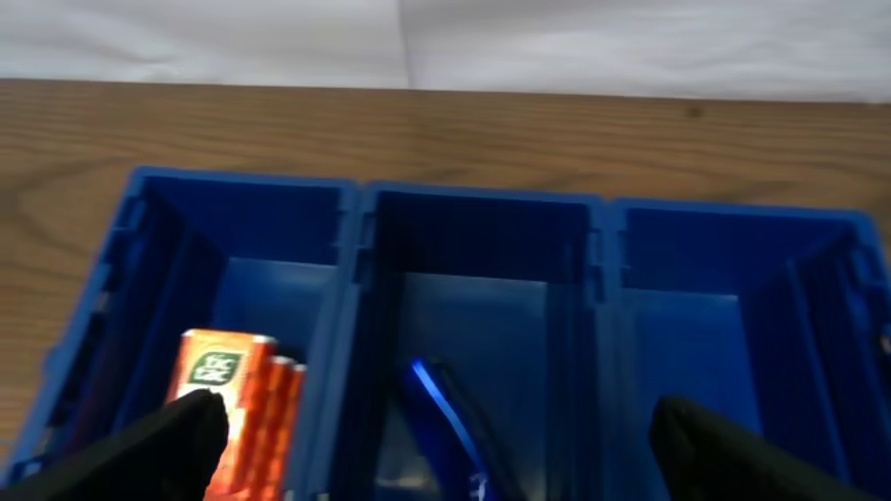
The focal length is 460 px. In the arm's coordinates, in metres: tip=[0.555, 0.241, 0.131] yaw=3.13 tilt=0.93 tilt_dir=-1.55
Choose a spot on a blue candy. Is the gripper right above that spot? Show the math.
Blue candy: pixel (446, 404)
Spot straight below the gripper: (454, 427)
Offset right in the image ≈ -0.004 m
Offset up in the image ≈ 0.010 m
Image right, in the arm's axes = (cos(yaw), sin(yaw)) = (cos(3.13), sin(3.13)) = (-1.000, 0.012)
Image up, in the arm's axes = (-sin(yaw), cos(yaw)) = (-0.012, -1.000)
Move = offset right * image right + offset up * image up = -0.004 * (-1.000, 0.012) + 0.010 * (-0.012, -1.000) = (0.004, -0.010) m
New position = tip + move = (0.555, 0.241) + (0.004, -0.010) = (0.559, 0.231) m
Length of the move = sqrt(0.004^2 + (-0.010)^2) = 0.011 m
Lined up (within 0.02 m)? 0.011 < 0.02, so yes
